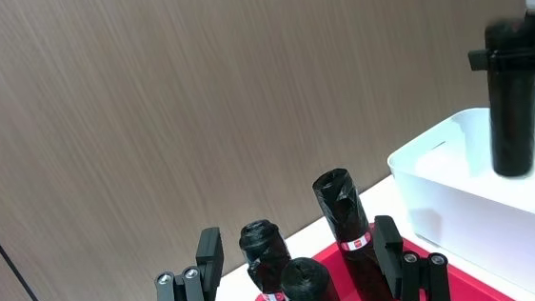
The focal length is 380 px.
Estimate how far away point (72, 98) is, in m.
0.457
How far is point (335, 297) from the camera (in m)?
0.297
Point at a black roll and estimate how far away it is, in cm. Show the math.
Pixel: (307, 285)
Endpoints: (281, 285), (333, 284)
Apparent size = sqrt((333 - 281)^2 + (285 - 284)^2) = 52 px
True size ≈ 4.0 cm
Depth = focal length * true size / apparent size = 380 * 4.0 / 52 = 29.2 cm
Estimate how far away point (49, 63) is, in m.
0.442
